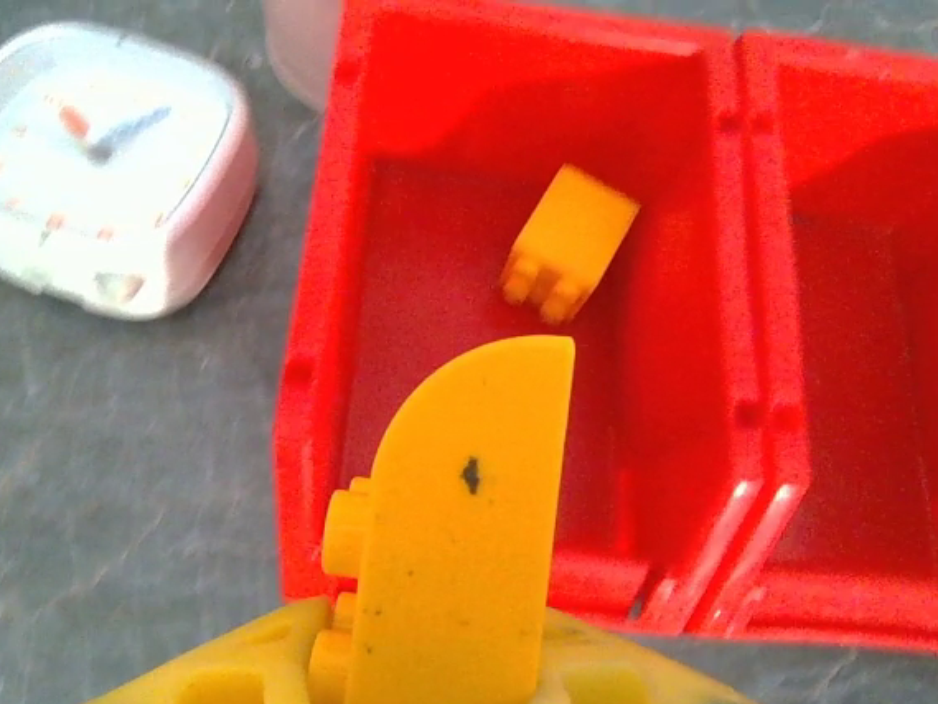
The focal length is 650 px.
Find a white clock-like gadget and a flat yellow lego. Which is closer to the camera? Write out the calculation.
White clock-like gadget: pixel (86, 165), depth ≈ 21.6 cm
Flat yellow lego: pixel (464, 528), depth ≈ 6.4 cm
Depths: 6.4 < 21.6
Closer to the camera: flat yellow lego
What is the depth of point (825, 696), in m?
0.222
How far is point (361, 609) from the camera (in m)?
0.064
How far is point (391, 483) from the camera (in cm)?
6.4
